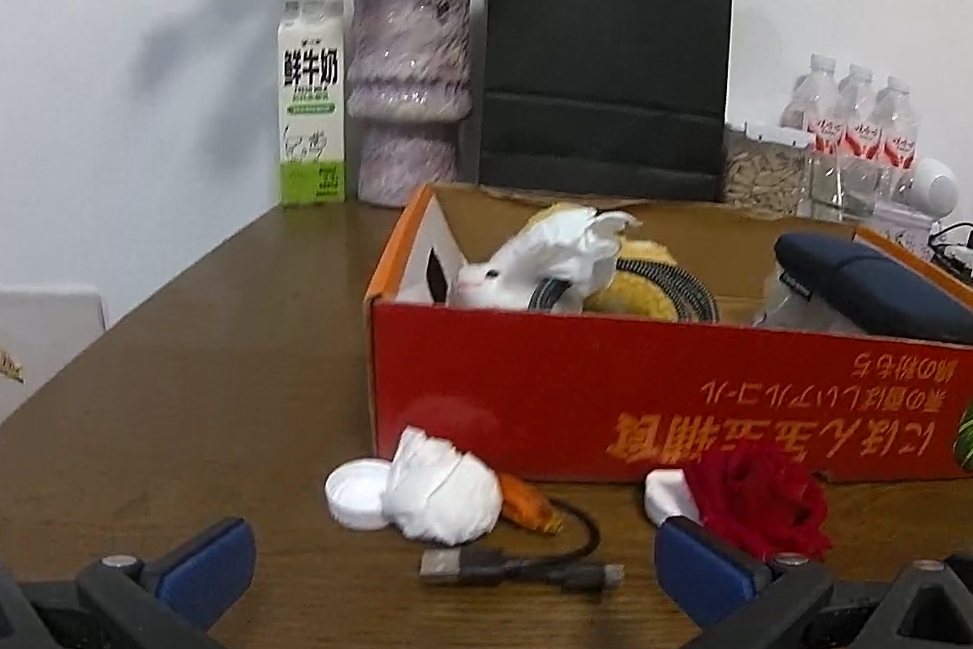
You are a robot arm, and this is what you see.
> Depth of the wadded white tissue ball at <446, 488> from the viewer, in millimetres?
203mm
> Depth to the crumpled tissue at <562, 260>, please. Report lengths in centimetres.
28.0cm
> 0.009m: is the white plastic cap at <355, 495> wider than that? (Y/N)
Y
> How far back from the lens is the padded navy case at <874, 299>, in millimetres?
251mm
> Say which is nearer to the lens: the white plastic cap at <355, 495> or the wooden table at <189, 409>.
The white plastic cap
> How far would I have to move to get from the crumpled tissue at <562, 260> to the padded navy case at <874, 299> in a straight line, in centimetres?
15.4cm
